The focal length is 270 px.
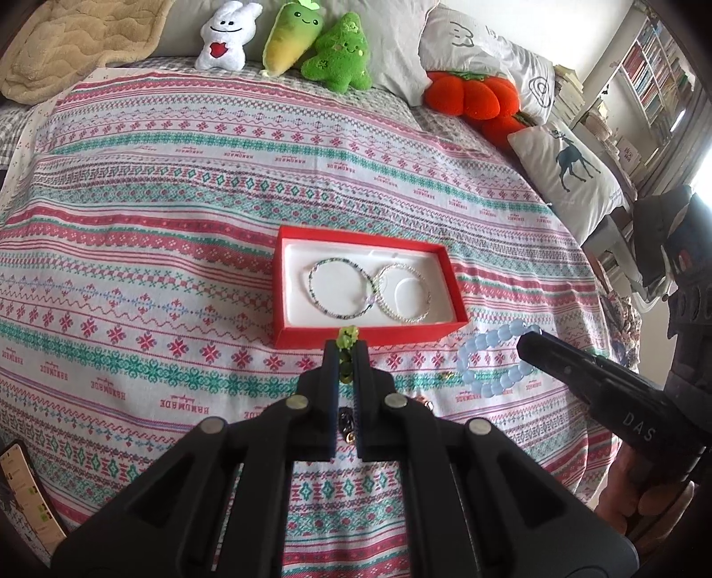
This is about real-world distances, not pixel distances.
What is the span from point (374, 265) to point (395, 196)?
0.535 ft

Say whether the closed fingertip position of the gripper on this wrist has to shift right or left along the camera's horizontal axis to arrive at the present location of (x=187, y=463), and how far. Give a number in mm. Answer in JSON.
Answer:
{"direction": "left", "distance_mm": 41}

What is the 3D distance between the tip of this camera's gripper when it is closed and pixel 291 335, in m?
0.080

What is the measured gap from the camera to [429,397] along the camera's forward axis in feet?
0.824

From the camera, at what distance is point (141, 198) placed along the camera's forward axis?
0.232 meters

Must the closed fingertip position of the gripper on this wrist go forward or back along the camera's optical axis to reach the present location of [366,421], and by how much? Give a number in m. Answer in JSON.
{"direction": "back", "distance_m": 0.058}

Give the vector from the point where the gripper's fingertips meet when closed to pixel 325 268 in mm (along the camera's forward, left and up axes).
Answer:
(115, 17, 45)

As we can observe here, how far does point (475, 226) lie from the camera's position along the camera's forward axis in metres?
0.431

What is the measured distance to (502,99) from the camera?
58.6cm

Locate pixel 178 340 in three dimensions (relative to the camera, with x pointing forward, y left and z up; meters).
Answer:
(0.192, 0.137, -0.049)

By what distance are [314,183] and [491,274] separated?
0.289 meters

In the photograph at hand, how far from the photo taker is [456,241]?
38.8cm

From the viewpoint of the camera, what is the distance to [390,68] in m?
0.551

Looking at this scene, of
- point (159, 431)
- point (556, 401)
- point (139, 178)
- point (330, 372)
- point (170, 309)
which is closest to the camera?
point (330, 372)

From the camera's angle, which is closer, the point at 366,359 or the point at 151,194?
the point at 366,359

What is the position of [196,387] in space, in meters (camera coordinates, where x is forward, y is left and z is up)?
(0.183, 0.118, -0.085)

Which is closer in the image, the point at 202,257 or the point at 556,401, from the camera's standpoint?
the point at 202,257

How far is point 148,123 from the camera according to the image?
27.4cm

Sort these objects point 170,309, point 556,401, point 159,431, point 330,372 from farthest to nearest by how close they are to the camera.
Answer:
1. point 556,401
2. point 170,309
3. point 159,431
4. point 330,372

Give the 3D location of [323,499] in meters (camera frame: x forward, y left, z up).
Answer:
(0.169, 0.017, -0.177)

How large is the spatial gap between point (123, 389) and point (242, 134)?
0.343 meters

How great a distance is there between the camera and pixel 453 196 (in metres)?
0.430

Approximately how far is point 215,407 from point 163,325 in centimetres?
8.0

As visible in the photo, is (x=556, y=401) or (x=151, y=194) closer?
(x=151, y=194)

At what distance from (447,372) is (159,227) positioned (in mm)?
342

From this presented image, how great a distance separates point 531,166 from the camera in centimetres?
63.3

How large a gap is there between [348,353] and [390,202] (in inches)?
11.63
